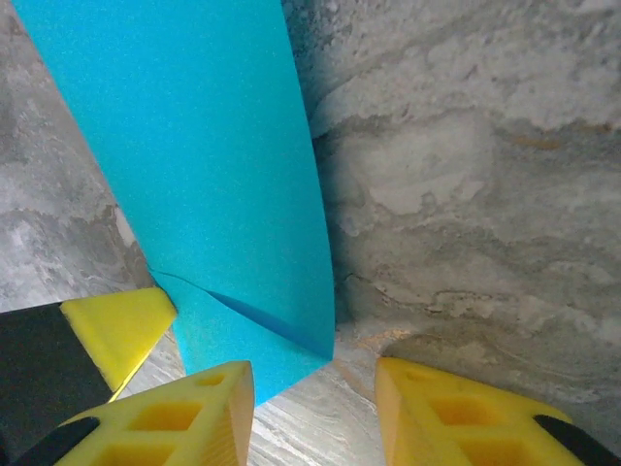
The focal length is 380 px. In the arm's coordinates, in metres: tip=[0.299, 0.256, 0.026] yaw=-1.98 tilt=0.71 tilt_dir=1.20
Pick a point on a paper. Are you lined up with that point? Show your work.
Paper: at (213, 165)
Spot straight below the gripper: (336, 357)
Error right in the image ≈ -0.038 m
Error up in the image ≈ 0.046 m
Image right, in the arm's axes = (cos(yaw), sin(yaw)) = (cos(-1.98), sin(-1.98)) = (-0.398, -0.917)
Image up, in the arm's axes = (-sin(yaw), cos(yaw)) = (0.917, -0.398)
Move = error right · image right + error up · image up = -0.038 · (-0.398, -0.917) + 0.046 · (0.917, -0.398) = (0.057, 0.017) m
Goal = tip + move = (0.299, 0.256) + (0.057, 0.017) = (0.356, 0.273) m
Distance to move = √(0.057² + 0.017²) = 0.059 m
Lined up (within 0.02 m)? 0.059 ≥ 0.02, so no
